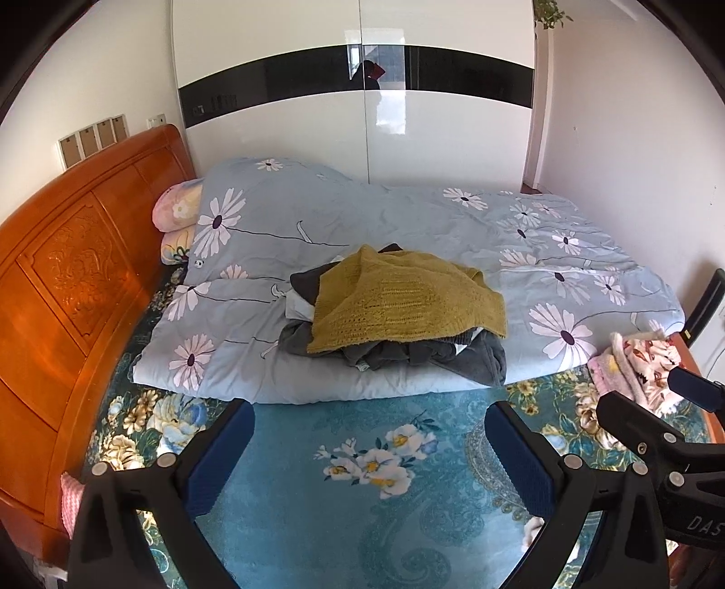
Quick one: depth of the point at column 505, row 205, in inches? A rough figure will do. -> 45 in
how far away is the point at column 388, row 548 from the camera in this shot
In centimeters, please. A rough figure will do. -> 36 cm
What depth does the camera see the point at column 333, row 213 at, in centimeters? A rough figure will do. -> 98 cm
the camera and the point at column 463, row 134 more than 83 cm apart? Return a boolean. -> true
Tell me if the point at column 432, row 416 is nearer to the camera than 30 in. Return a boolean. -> true
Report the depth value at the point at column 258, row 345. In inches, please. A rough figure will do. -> 24 in
